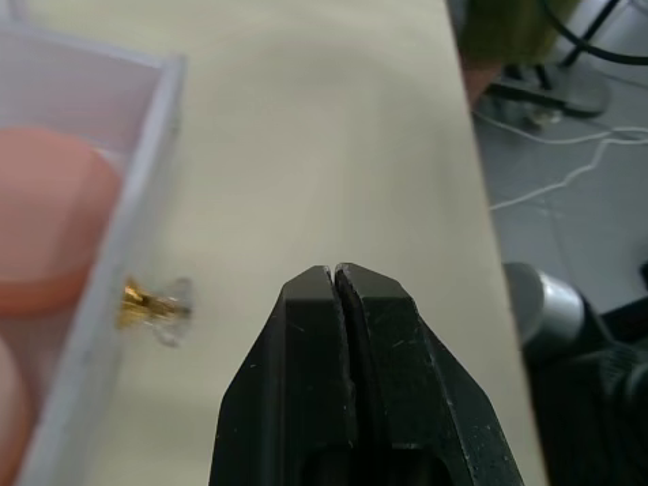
The surface at (x=424, y=336) has a depth from the camera of seven centimetres.
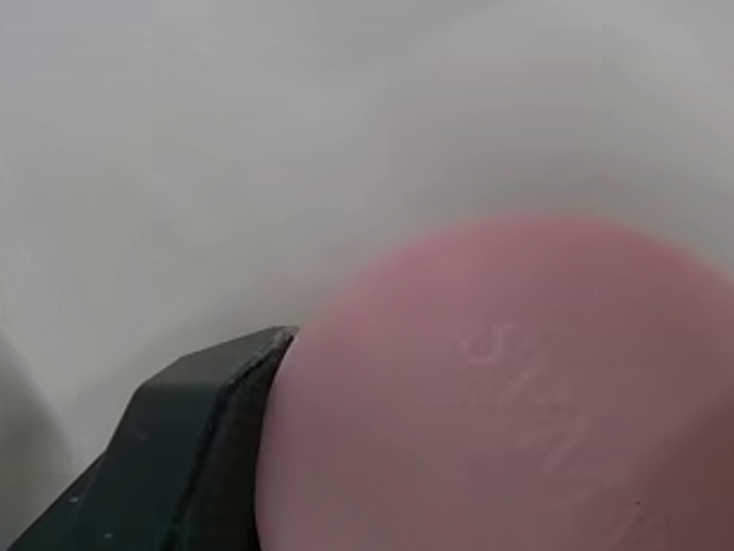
The surface at (x=723, y=212) has a depth from the camera of twelve centimetres.
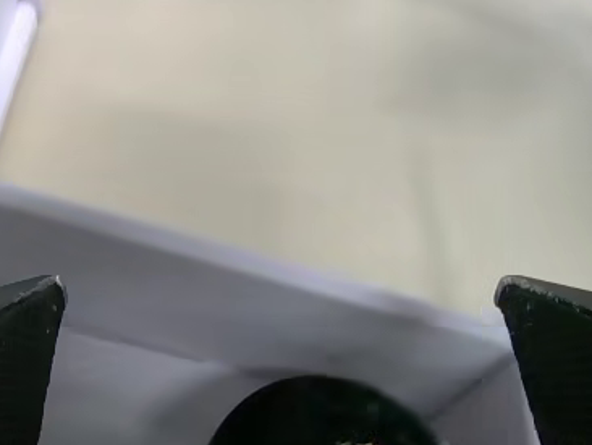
The surface at (x=369, y=421) has a depth from the camera of nine centimetres.
